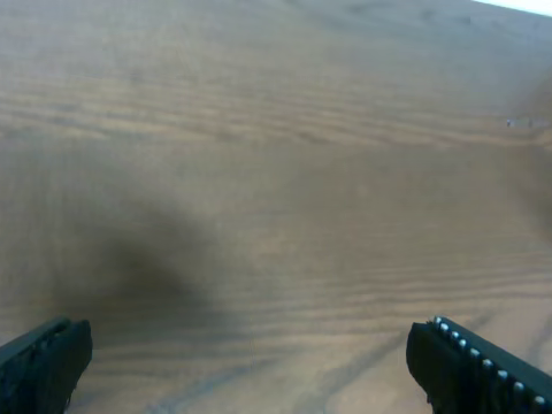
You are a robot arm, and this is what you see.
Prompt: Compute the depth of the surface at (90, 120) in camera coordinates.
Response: The surface at (90, 120) sits about 28.7 centimetres away.

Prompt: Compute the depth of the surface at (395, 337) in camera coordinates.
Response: The surface at (395, 337) sits about 27.6 centimetres away.

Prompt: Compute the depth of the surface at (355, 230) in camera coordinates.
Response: The surface at (355, 230) sits about 31.7 centimetres away.

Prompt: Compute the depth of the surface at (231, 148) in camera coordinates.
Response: The surface at (231, 148) sits about 32.0 centimetres away.

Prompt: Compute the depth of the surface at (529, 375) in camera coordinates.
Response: The surface at (529, 375) sits about 6.9 centimetres away.

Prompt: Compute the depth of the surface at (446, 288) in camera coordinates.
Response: The surface at (446, 288) sits about 31.7 centimetres away.

